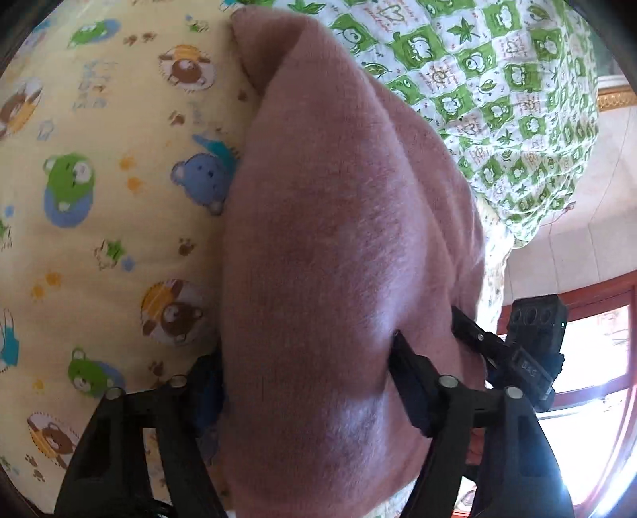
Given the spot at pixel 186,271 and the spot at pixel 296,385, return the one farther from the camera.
The spot at pixel 186,271 is further away.
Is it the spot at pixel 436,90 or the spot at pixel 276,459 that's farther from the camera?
The spot at pixel 436,90.
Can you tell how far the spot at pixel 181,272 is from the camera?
Looks like 9.7 centimetres.
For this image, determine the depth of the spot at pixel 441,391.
Approximately 6.4 centimetres.
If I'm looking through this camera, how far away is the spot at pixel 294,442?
6.9 centimetres from the camera.
